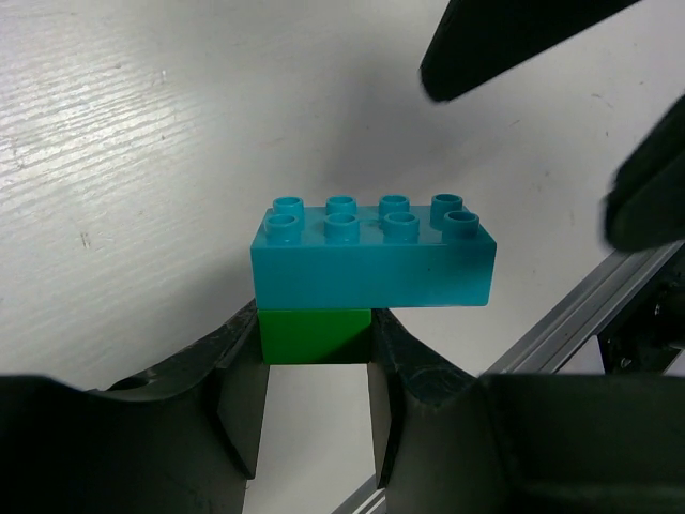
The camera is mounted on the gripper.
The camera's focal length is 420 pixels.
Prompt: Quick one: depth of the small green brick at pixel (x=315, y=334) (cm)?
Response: 12.0

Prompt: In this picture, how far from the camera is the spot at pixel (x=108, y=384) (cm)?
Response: 18.8

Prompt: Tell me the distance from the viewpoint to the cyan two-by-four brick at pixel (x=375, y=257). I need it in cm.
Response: 10.9

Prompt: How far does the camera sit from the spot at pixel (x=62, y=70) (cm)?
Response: 17.4

